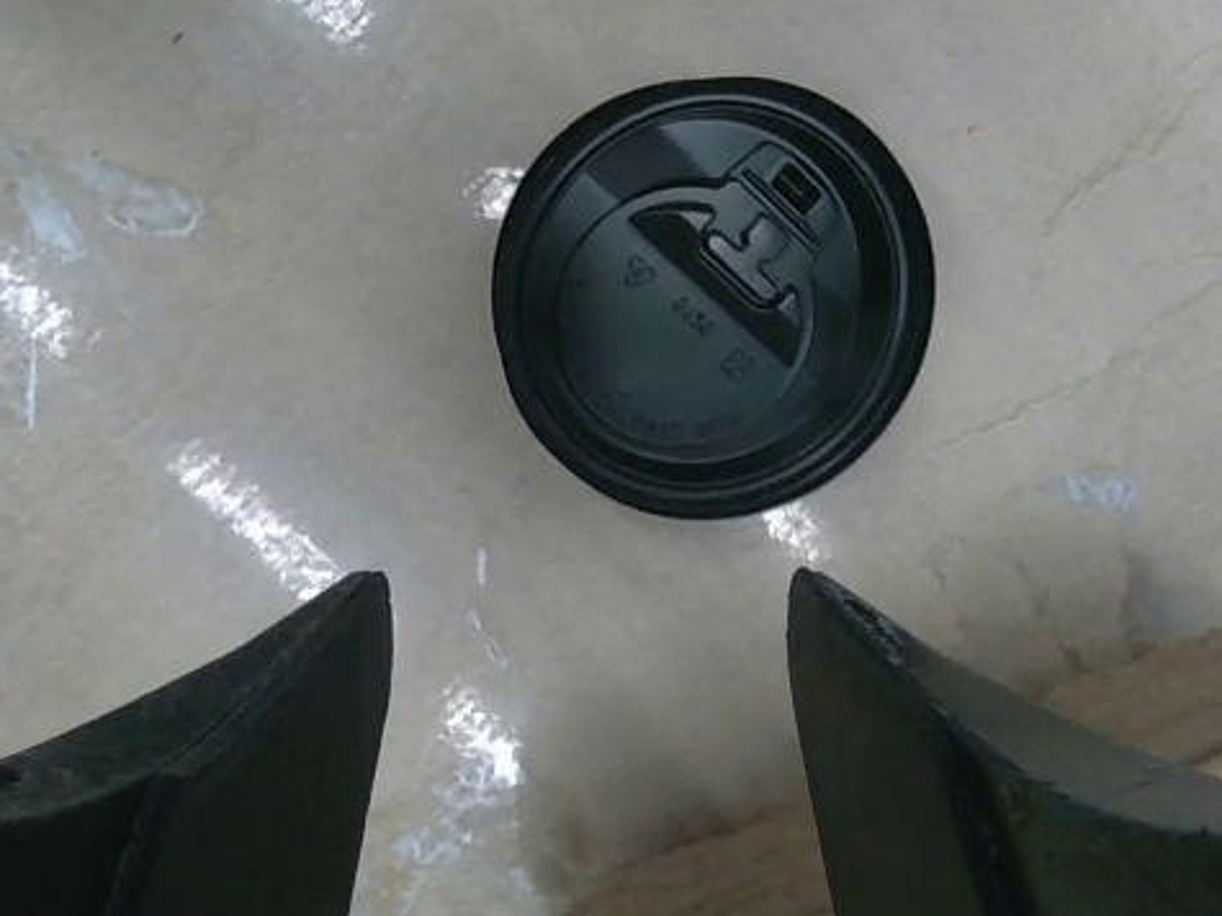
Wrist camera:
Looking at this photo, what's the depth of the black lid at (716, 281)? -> 21.9 cm.
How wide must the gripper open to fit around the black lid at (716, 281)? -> 9.2 cm.
